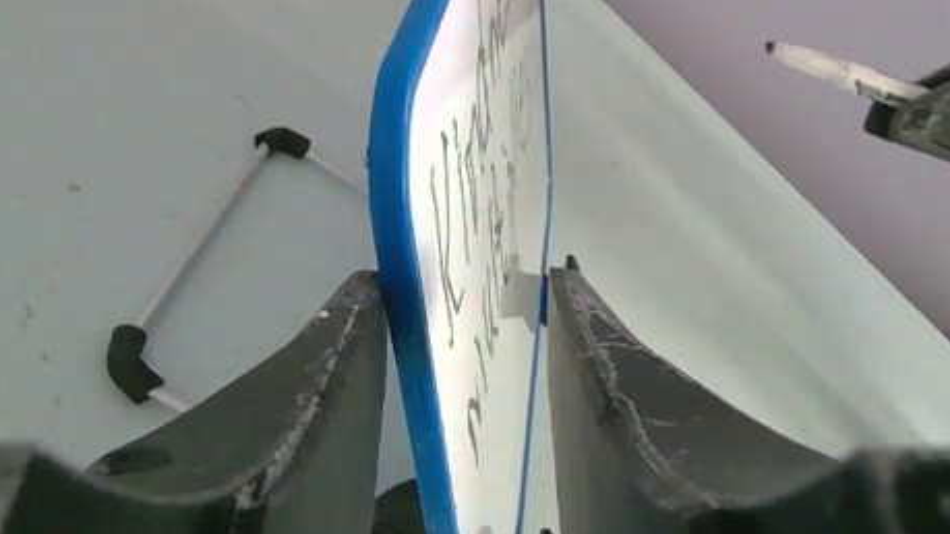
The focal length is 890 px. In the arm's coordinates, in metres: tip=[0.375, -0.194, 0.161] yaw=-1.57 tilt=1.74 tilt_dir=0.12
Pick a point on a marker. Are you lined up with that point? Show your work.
Marker: pixel (859, 79)
Spot straight below the gripper: (453, 310)
Offset right in the image ≈ 0.145 m
Offset up in the image ≈ 0.163 m
Image right, in the arm's axes = (cos(yaw), sin(yaw)) = (cos(-1.57), sin(-1.57)) = (0.001, -1.000)
Image up, in the arm's axes = (-sin(yaw), cos(yaw)) = (1.000, 0.001)
Move = offset right × image right + offset up × image up = 0.145 × (0.001, -1.000) + 0.163 × (1.000, 0.001) = (0.163, -0.145) m
New position = tip + move = (0.375, -0.194) + (0.163, -0.145) = (0.538, -0.339) m
Distance to move = √(0.163² + (-0.145)²) = 0.218 m
Lined up (within 0.02 m)? 0.218 ≥ 0.02, so no
